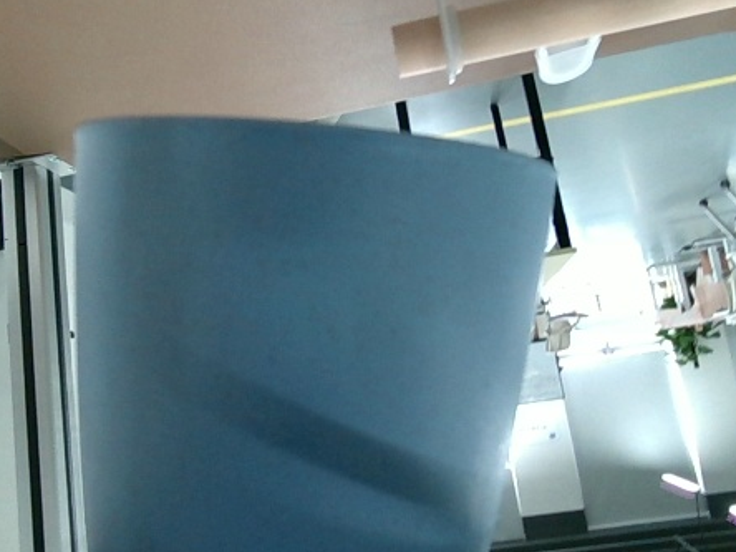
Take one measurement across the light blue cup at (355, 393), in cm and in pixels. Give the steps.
Physical size ~ 6.8 cm
Edges: (78, 393), (519, 393)
Size in the image = 519 - 78 = 441 px
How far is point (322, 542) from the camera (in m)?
0.086
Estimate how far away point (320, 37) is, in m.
0.461
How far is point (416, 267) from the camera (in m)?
0.082
